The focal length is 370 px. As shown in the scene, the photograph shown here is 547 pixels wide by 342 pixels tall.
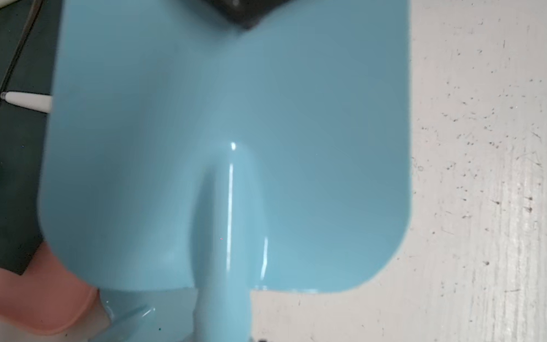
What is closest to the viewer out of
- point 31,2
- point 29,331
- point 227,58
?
point 227,58

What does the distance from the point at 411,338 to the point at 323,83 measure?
0.683ft

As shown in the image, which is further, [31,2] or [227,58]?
[31,2]

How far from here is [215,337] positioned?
77 millimetres

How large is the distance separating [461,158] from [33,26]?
382 millimetres

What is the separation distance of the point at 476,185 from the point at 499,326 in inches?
3.13

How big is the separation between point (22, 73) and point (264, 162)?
1.086ft

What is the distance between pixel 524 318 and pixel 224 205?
233 millimetres

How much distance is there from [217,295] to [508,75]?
0.937 ft

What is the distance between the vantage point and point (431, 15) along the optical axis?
30.5 cm

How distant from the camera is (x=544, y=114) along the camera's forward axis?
0.905ft

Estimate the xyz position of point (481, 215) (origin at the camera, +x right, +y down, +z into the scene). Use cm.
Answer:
(12.9, 2.5, 25.9)

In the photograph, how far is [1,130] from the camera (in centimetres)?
29.3

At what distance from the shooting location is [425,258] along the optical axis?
0.25 meters

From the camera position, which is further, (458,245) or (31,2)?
(31,2)

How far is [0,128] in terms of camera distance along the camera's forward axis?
0.29m

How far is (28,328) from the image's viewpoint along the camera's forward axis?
239 millimetres

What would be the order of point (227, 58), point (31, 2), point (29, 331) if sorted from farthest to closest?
point (31, 2) > point (29, 331) > point (227, 58)

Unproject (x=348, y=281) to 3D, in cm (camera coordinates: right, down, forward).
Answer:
(1.7, 2.4, 9.1)

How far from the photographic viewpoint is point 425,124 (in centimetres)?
27.9

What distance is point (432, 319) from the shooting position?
242 mm

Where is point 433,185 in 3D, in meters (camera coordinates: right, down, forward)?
(0.104, 0.008, 0.266)
